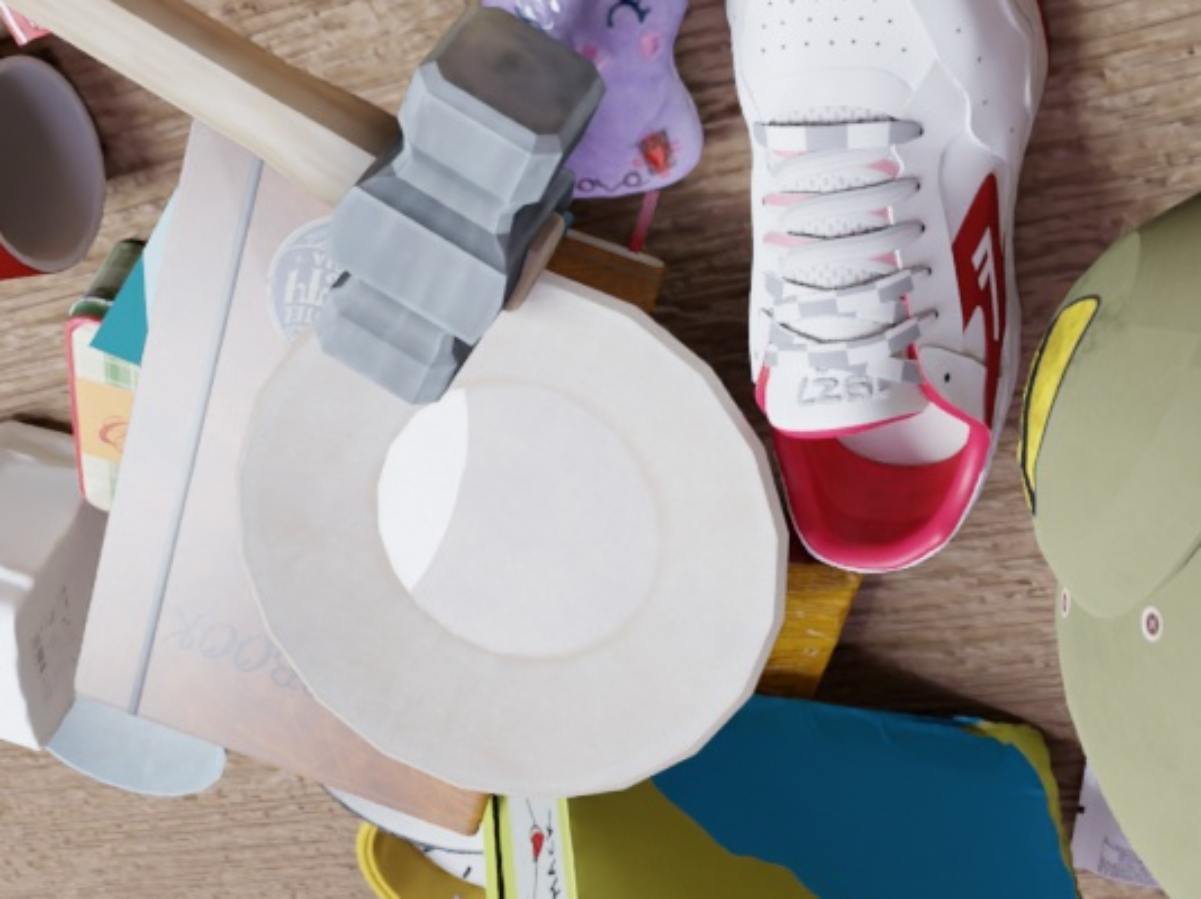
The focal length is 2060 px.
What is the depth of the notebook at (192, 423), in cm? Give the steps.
Edges: (196, 124), (382, 821)
Real span ≈ 25.2 cm
Span in pixels = √((382 − 196)² + (821 − 124)²) = 721 px
Depth = focal length × real span ÷ span in pixels = 2060 × 25.2 ÷ 721 = 72.0 cm
